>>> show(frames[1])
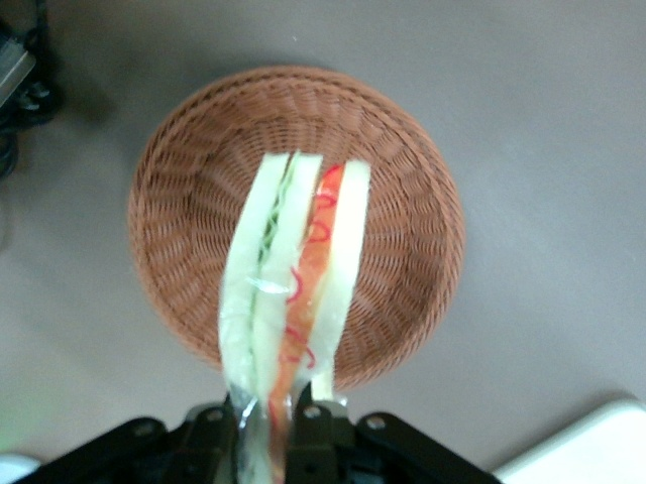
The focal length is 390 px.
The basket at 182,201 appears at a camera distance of 15 inches.
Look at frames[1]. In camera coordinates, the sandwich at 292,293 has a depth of 5 inches.
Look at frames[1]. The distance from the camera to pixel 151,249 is 14 inches.
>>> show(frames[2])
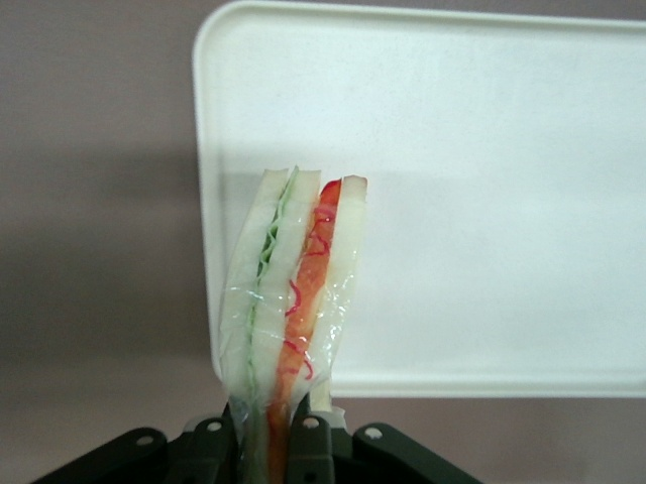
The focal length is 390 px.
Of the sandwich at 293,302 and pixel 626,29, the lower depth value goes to the sandwich at 293,302.
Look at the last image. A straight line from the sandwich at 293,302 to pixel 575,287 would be 10 inches long.
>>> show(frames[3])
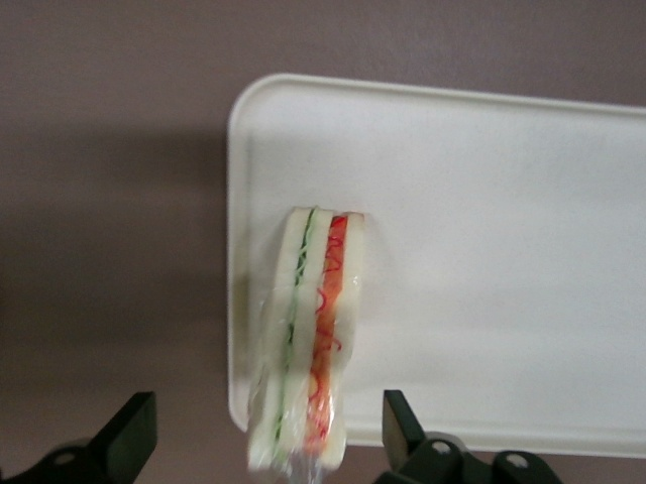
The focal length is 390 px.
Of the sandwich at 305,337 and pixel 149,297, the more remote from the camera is pixel 149,297.
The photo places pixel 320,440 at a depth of 8 inches.
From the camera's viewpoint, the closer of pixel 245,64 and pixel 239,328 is pixel 245,64.
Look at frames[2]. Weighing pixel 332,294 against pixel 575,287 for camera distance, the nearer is pixel 332,294.
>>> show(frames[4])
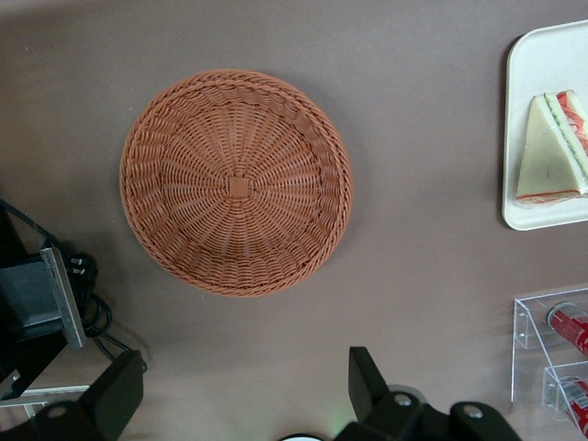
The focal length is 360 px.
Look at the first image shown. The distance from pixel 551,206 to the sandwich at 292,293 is 13 inches.
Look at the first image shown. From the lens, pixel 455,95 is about 13 inches away.
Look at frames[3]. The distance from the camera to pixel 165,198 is 10 inches.
